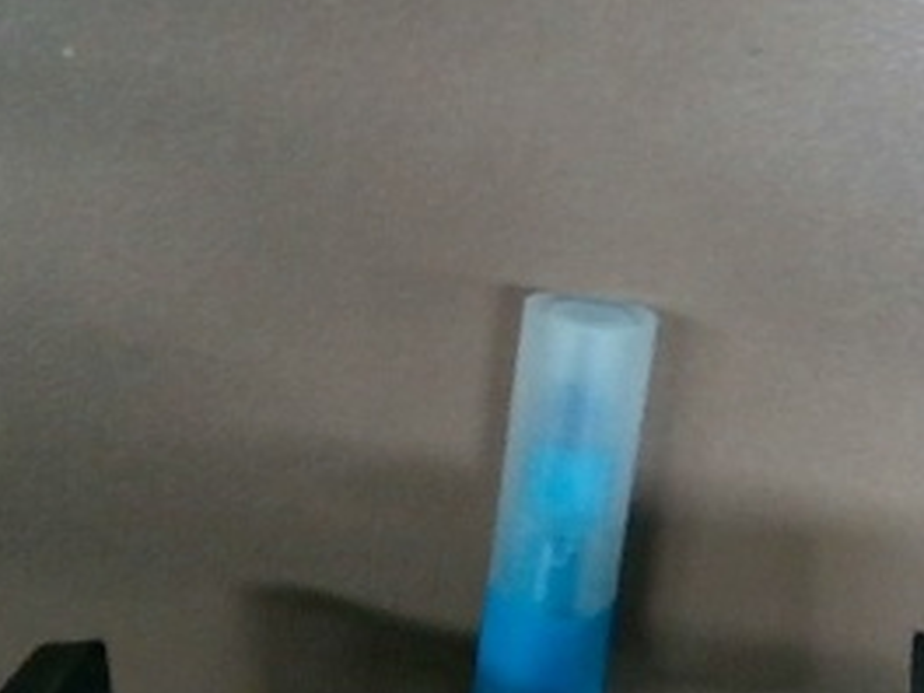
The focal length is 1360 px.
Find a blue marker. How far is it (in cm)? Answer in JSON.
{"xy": [582, 351], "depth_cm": 15.3}
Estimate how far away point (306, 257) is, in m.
0.160
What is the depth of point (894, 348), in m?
0.160
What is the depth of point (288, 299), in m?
0.161
